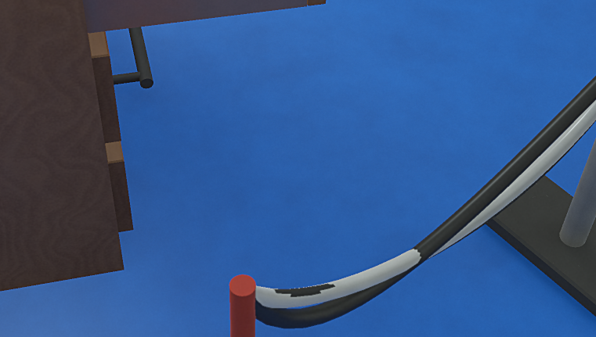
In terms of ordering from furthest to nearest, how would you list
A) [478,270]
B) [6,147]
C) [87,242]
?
[478,270]
[87,242]
[6,147]

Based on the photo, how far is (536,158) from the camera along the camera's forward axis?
1.896 ft

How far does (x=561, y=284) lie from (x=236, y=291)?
1.173 feet

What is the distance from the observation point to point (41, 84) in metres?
0.573

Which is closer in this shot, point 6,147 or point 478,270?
point 6,147

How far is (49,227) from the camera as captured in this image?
2.182 ft

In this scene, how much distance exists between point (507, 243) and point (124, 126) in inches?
13.32

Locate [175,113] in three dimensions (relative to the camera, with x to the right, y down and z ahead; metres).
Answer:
(-0.107, -0.048, 0.838)

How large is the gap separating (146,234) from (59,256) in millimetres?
78

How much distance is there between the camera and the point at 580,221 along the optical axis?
2.333 feet

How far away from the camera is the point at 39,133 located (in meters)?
0.600

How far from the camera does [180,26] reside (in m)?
0.922

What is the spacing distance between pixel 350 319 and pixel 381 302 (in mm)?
28

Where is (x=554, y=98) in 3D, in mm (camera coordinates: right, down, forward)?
(234, -64, 871)

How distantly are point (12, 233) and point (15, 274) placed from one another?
0.149 feet

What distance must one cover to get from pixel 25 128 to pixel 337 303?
0.742 feet

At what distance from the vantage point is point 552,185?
77.6cm

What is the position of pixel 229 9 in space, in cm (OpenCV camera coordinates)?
(-4.3, -10.0, 59.9)

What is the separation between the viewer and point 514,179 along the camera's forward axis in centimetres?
57.6

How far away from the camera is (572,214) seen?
713 mm

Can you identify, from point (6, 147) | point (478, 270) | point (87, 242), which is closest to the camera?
point (6, 147)
